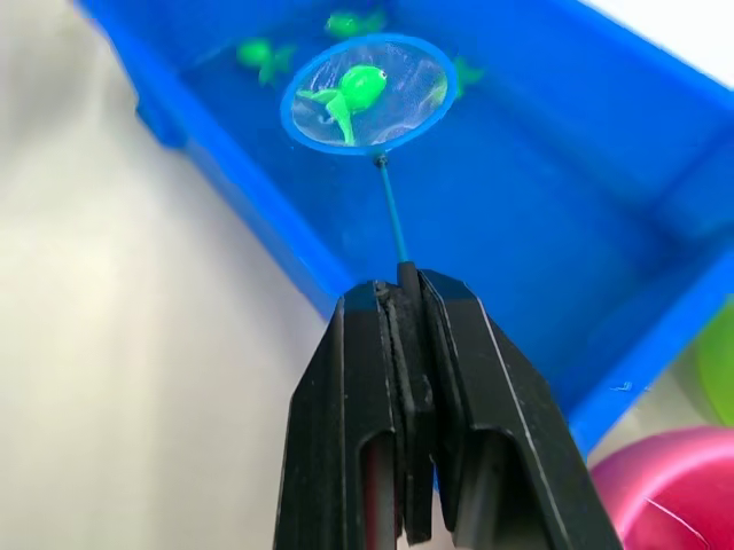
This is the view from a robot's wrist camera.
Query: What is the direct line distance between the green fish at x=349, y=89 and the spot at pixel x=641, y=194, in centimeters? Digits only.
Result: 16.1
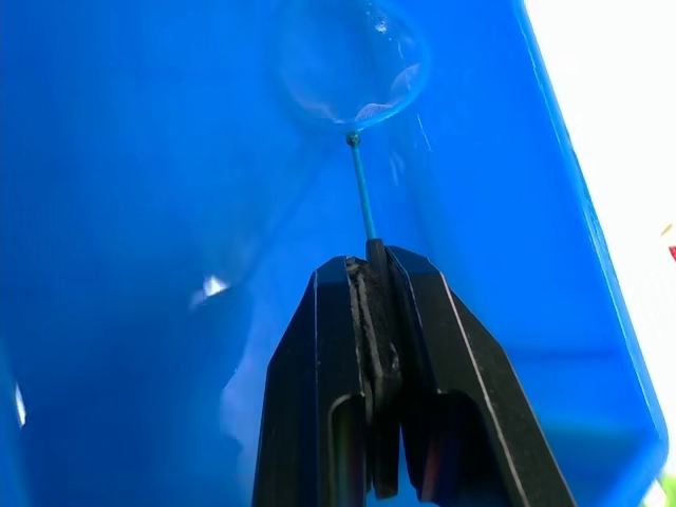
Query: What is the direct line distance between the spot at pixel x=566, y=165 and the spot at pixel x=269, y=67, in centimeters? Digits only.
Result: 11.4
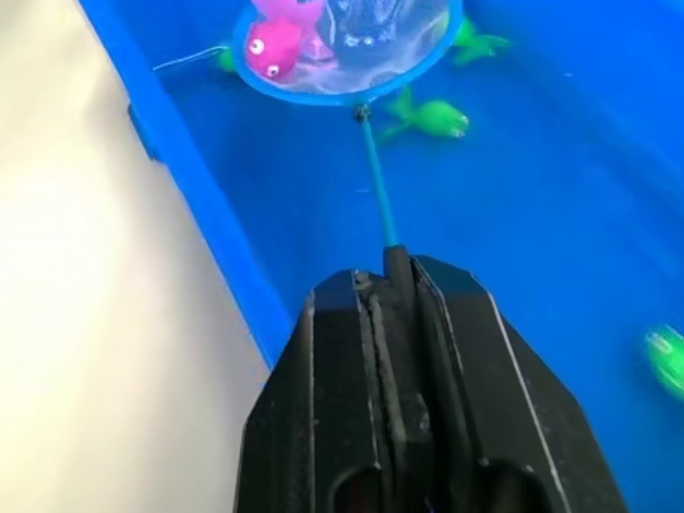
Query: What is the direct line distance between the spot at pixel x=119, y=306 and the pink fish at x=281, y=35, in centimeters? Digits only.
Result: 12.5
